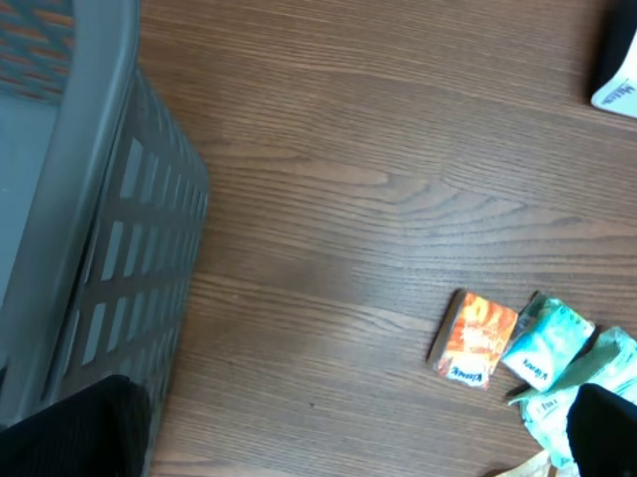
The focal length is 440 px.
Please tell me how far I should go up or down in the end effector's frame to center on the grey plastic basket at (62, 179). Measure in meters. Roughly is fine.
0.04m up

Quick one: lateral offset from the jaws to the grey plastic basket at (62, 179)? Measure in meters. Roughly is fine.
0.08m to the left

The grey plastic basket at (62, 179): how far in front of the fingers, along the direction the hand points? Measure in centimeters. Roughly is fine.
4cm

